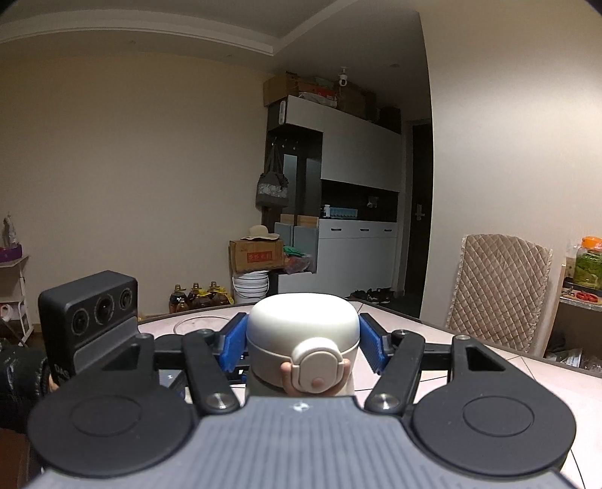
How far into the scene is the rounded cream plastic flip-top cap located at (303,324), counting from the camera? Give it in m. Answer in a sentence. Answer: From where the picture was taken, the rounded cream plastic flip-top cap located at (303,324) is about 0.11 m away.
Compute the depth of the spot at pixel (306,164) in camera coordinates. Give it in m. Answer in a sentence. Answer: The spot at pixel (306,164) lies at roughly 2.59 m from the camera.
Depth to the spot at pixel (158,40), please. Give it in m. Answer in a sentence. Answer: The distance between the lens and the spot at pixel (158,40) is 1.59 m.
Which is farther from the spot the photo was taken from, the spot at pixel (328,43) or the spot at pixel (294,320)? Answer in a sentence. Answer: For the spot at pixel (328,43) versus the spot at pixel (294,320), the deeper object is the spot at pixel (328,43).
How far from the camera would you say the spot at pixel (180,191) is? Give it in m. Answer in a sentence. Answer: The spot at pixel (180,191) has a depth from the camera of 2.12 m.
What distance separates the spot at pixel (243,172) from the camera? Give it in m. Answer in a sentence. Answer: Along the camera's viewing axis, the spot at pixel (243,172) is 2.41 m out.
